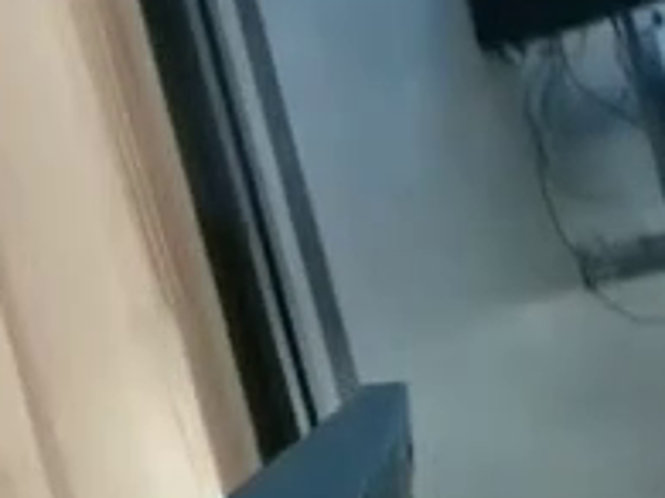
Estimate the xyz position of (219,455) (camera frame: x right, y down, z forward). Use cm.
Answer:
(-3.8, 7.4, 40.6)

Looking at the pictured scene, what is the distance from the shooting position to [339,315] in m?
2.097

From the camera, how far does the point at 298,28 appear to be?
7.200 feet

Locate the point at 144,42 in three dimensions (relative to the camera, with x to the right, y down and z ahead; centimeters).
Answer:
(-6.7, -7.7, 42.2)

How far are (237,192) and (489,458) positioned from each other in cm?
214.3

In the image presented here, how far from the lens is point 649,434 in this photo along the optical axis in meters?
3.333

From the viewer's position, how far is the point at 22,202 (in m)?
0.357

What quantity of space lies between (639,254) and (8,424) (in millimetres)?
3102

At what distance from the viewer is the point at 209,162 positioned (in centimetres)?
41.8

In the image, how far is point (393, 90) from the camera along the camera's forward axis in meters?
2.458

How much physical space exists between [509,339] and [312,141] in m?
0.824

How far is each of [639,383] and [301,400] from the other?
121.89 inches

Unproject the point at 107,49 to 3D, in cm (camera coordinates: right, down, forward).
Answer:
(-7.7, -7.1, 40.4)

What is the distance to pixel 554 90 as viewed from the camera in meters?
3.204

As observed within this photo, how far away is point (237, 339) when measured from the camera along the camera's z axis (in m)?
0.422

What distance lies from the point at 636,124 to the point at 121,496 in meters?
3.077

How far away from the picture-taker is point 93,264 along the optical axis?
0.377 meters
